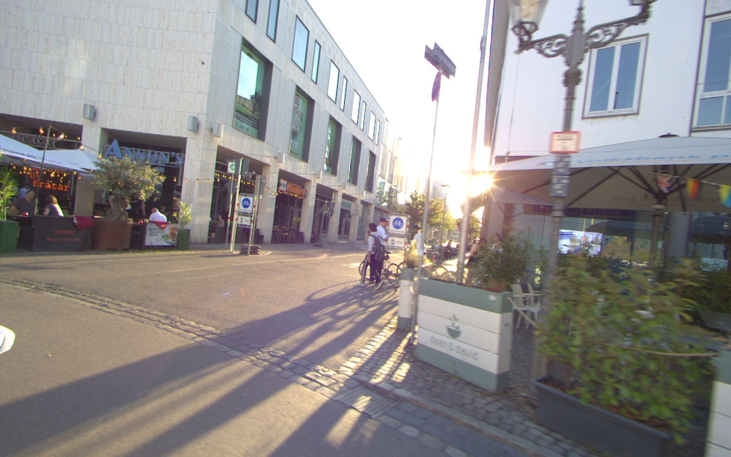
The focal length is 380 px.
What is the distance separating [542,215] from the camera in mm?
12523

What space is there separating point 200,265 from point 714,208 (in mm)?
11462

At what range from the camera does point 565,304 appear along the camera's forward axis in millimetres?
3215

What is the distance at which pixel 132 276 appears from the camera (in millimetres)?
7746

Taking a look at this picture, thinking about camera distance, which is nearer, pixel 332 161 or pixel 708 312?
pixel 708 312

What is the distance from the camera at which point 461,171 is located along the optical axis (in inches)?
229

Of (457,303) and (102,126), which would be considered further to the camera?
(102,126)

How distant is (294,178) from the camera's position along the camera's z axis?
25642mm

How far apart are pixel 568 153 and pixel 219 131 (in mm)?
14962

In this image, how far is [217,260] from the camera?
460 inches

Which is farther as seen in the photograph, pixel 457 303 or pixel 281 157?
pixel 281 157

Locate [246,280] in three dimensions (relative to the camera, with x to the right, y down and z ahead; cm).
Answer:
(-282, 94, 879)

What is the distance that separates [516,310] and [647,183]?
12.1ft

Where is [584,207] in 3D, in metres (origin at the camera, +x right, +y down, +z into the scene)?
(4.89, -0.68, 8.44)

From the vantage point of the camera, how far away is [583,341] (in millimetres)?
6512

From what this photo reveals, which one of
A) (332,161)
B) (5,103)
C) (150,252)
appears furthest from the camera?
(332,161)

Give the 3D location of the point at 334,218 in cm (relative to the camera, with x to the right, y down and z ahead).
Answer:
(-266, -161, 3099)

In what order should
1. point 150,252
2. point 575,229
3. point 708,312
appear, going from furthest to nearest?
point 575,229 > point 150,252 > point 708,312

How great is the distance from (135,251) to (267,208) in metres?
9.45

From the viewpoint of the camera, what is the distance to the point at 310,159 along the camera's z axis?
2523cm

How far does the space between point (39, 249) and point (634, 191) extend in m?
13.6

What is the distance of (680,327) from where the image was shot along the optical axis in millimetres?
2823

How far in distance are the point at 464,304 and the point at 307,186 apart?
22.6 m
